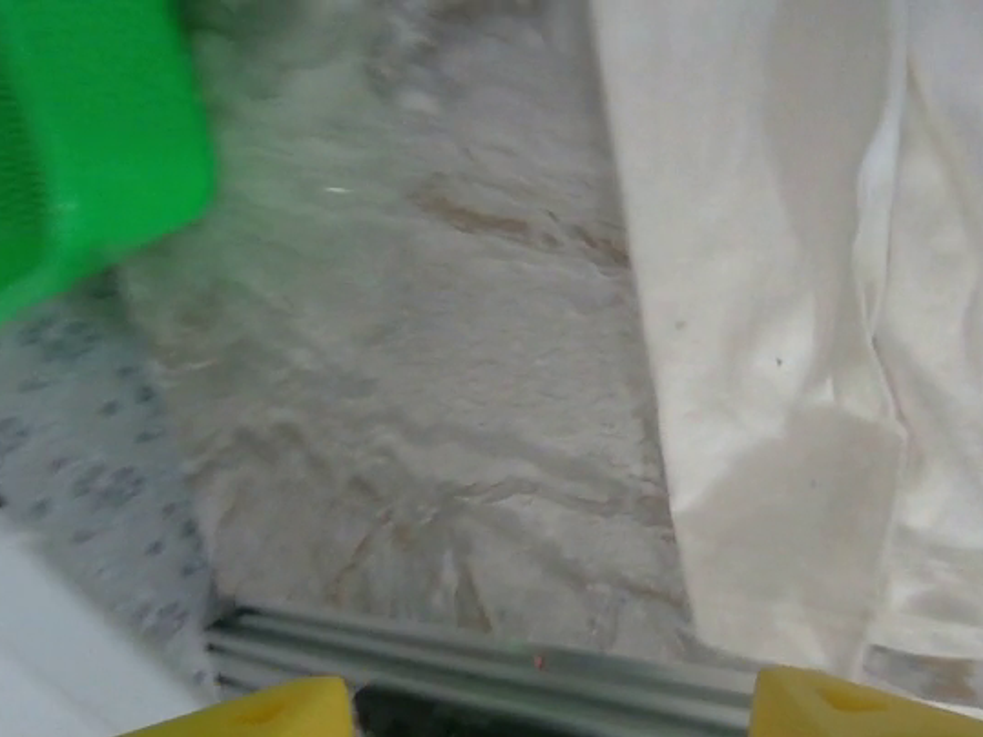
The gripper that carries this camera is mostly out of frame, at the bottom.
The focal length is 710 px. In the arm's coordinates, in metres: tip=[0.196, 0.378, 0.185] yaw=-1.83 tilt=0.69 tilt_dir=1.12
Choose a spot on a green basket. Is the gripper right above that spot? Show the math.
Green basket: at (59, 146)
Where the gripper would land: (895, 411)
Offset right in the picture ~ -0.321 m
Offset up in the picture ~ 0.092 m
Picture right, in the arm's axes = (cos(yaw), sin(yaw)) = (cos(-1.83), sin(-1.83)) = (-0.256, -0.967)
Picture up, in the arm's axes = (-sin(yaw), cos(yaw)) = (0.967, -0.256)
Move = offset right * picture right + offset up * picture up = -0.321 * (-0.256, -0.967) + 0.092 * (0.967, -0.256) = (0.171, 0.287) m
Target = tip + move = (0.196, 0.378) + (0.171, 0.287) = (0.367, 0.665) m
Distance to move = sqrt(0.171**2 + 0.287**2) = 0.334 m
Lined up (within 0.02 m)? 0.334 >= 0.02, so no
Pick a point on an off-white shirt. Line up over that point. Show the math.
Off-white shirt: at (907, 311)
Where the gripper would land: (895, 411)
Offset right in the picture ~ -0.001 m
Offset up in the picture ~ 0.032 m
Picture right, in the arm's axes = (cos(yaw), sin(yaw)) = (cos(-1.83), sin(-1.83)) = (-0.256, -0.967)
Picture up, in the arm's axes = (-sin(yaw), cos(yaw)) = (0.967, -0.256)
Move = offset right * picture right + offset up * picture up = -0.001 * (-0.256, -0.967) + 0.032 * (0.967, -0.256) = (0.031, -0.007) m
Target = tip + move = (0.196, 0.378) + (0.031, -0.007) = (0.227, 0.371) m
Distance to move = sqrt(0.031**2 + (-0.007)**2) = 0.032 m
Lined up already (within 0.02 m)? 0.032 >= 0.02, so no
